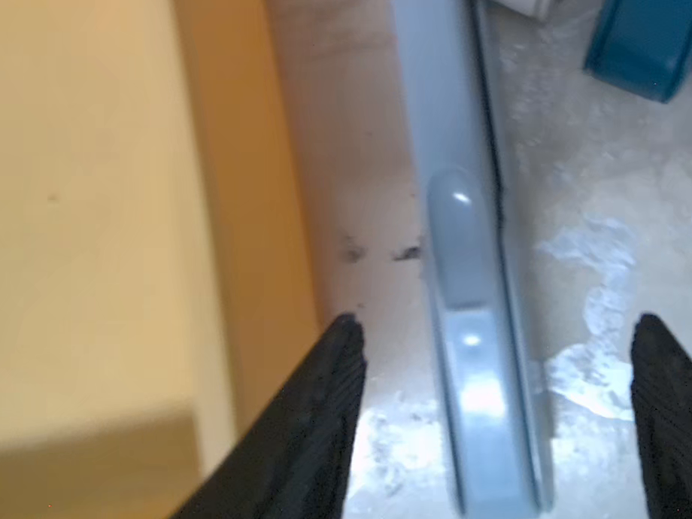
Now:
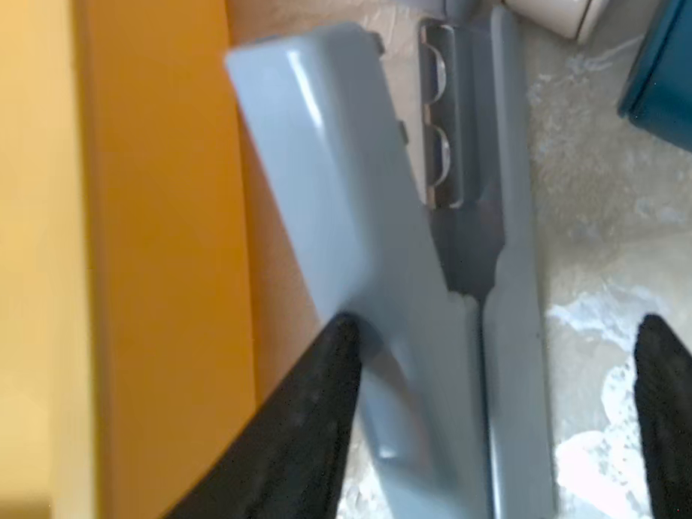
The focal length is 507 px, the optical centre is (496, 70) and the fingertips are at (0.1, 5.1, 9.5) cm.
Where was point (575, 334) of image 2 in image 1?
[557, 263]
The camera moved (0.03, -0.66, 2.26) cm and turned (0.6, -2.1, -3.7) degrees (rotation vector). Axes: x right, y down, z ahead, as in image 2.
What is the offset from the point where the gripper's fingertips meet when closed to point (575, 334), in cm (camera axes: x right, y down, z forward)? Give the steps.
Match in image 1: (557, 263)
Lens distortion: small
Without the rotation = (557, 263) rotated by (-0.6, 2.1, 3.7) degrees = (563, 274)
Disparity in y = 274 − 334 = -60 px
Pixels from centre = 274 − 70 = 204 px
Depth = (focal length × move down − pixels from centre × move ahead) / disparity = (507 × (-0.66) − 204 × 2.26) / (-60) = (-334.62 − 461.04) / (-60) = -795.66 / (-60) = 13.3 cm
Right of the camera ≈ 2.1 cm
Down from the camera ≈ 6.5 cm
From the fingertips = (right, down, depth) − fingertips = (2.1, 6.5, 13.3) − (0.1, 5.1, 9.5) = (2.0, 1.4, 3.8) cm
Between the fingers? no
